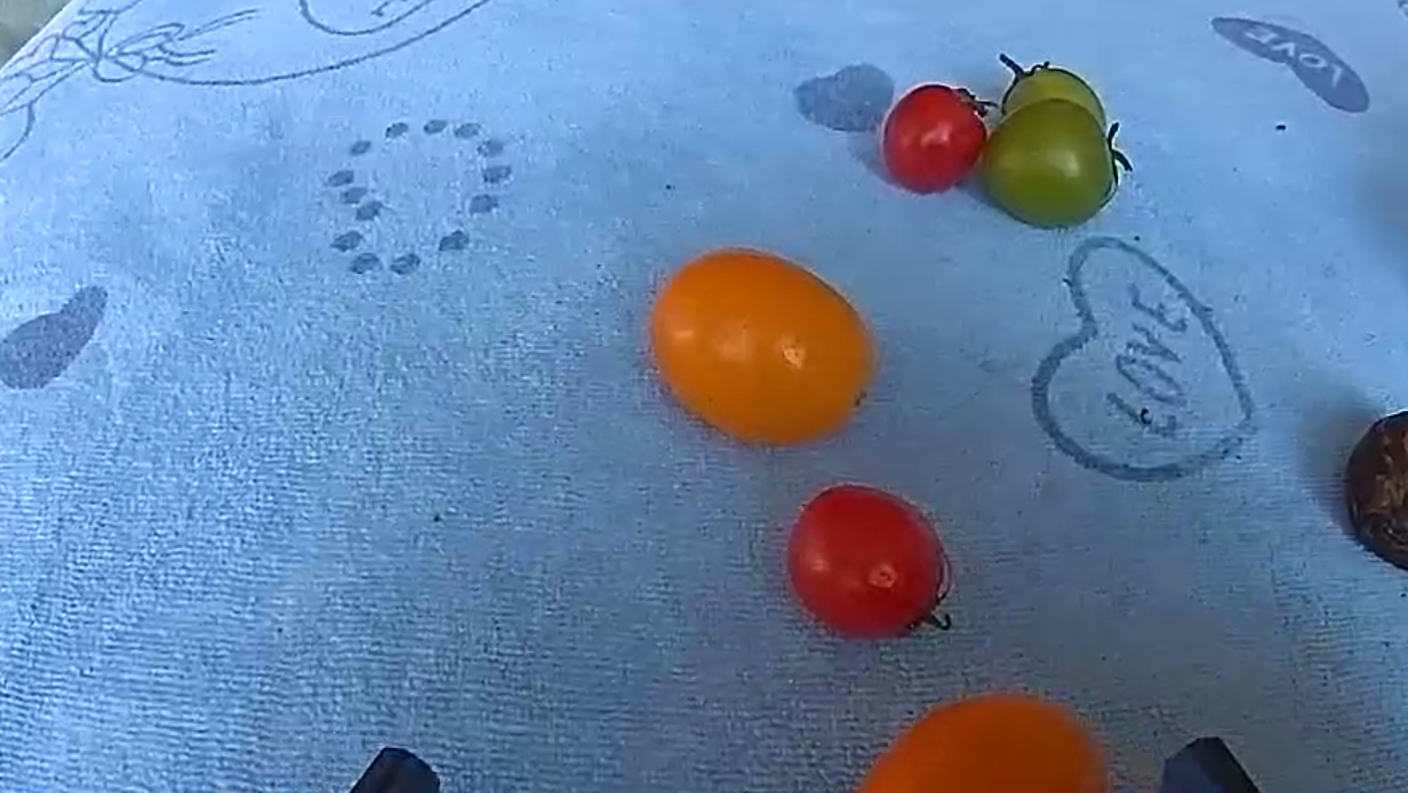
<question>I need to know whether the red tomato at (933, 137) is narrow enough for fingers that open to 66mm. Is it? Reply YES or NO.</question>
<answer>YES</answer>
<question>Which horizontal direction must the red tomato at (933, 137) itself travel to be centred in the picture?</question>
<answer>left</answer>
